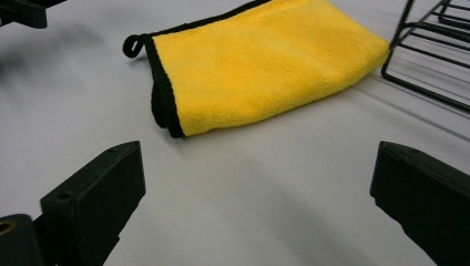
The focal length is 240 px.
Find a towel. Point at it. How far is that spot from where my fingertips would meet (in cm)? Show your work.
Where the fingertips would meet: at (253, 146), depth ≈ 11.2 cm
Towel: at (245, 63), depth ≈ 21.1 cm
Forward = object depth - fingertip depth = 21.1 - 11.2 = 9.9 cm
Right of the fingertips ≈ 0.1 cm
Down from the fingertips ≈ -6.7 cm
Distance = √(forward² + right² + down²) = √(9.9² + 0.1² + (-6.7)²) = 12.0 cm
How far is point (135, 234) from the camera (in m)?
0.156
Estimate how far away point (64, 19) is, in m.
0.387
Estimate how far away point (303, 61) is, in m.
0.196
